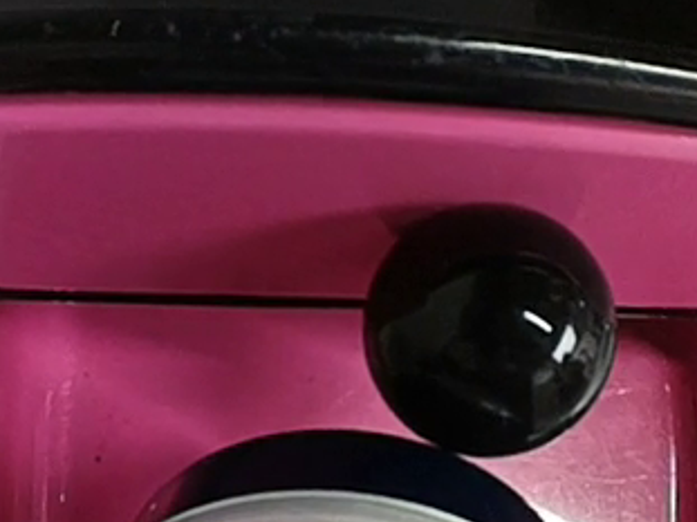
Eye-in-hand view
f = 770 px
> Farther one, the surface at x=283, y=36 or the surface at x=88, y=283?
[1] the surface at x=283, y=36
[2] the surface at x=88, y=283
[2]
